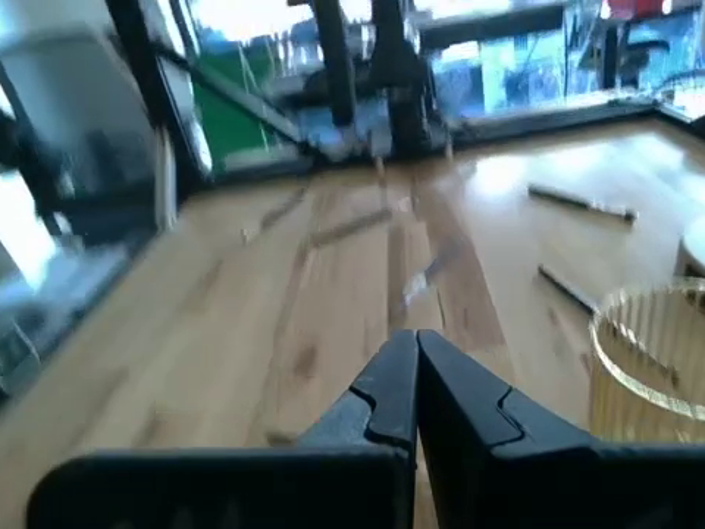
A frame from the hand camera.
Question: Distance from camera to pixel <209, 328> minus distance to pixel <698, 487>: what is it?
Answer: Roughly 40.6 cm.

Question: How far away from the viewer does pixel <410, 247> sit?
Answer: Roughly 49.7 cm.

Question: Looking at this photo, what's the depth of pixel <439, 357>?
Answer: Roughly 8.8 cm.

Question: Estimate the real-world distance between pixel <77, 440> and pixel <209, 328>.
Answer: Roughly 13.3 cm.

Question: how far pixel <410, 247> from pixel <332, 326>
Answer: Roughly 14.0 cm.

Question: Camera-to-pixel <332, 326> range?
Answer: Roughly 40.3 cm.

